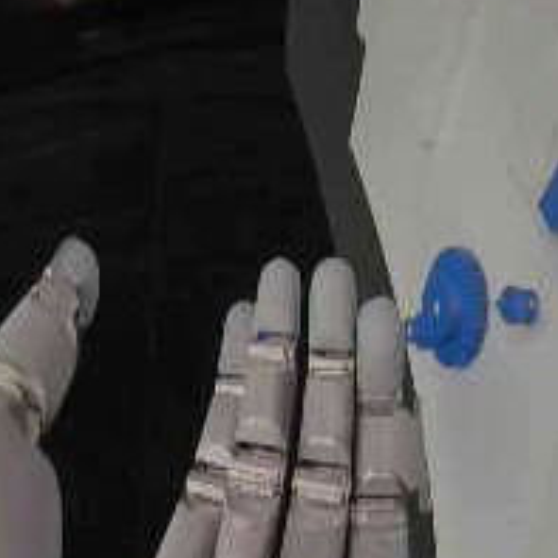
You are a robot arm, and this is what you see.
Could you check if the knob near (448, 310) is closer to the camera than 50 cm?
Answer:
yes
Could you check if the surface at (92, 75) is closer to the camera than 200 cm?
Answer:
yes
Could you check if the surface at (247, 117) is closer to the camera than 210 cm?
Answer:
yes
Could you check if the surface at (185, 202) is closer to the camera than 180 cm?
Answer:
yes
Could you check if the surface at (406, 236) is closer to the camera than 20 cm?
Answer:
no
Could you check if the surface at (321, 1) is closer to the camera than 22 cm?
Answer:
no
